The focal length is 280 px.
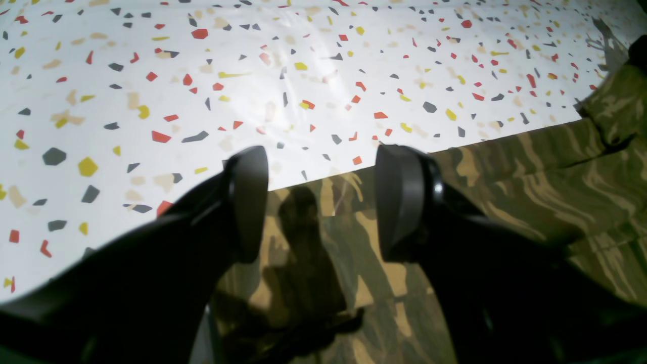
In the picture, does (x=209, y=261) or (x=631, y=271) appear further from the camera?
(x=631, y=271)

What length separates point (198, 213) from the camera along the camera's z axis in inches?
2.85

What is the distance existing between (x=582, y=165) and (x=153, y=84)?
1.324 feet

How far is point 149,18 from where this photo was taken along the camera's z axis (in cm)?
24.5

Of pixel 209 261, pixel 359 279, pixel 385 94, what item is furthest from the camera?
pixel 385 94

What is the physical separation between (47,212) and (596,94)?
533 mm

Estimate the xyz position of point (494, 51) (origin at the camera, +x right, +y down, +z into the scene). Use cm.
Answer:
(19.7, -16.0, 32.6)

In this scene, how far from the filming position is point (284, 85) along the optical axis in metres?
0.25

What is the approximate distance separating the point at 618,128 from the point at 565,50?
13.6 centimetres

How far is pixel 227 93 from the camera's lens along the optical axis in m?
0.23

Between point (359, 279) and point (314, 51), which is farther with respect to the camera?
point (314, 51)

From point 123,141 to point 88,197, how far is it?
0.149 feet

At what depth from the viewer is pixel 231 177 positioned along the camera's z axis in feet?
0.27

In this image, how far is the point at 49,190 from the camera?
177 mm

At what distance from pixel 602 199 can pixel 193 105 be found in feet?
1.24

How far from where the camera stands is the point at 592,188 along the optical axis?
25.9cm

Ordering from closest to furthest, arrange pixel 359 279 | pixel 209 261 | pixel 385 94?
pixel 209 261, pixel 359 279, pixel 385 94

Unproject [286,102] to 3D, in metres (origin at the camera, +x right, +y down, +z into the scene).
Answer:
(-0.037, -0.072, 0.240)

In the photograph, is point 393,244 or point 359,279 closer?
point 393,244

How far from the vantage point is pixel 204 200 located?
0.253 ft

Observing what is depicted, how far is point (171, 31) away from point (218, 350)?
262 millimetres

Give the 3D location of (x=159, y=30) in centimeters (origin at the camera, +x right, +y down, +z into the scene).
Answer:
(-15.1, -13.8, 24.3)

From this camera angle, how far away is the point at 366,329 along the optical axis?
181 millimetres
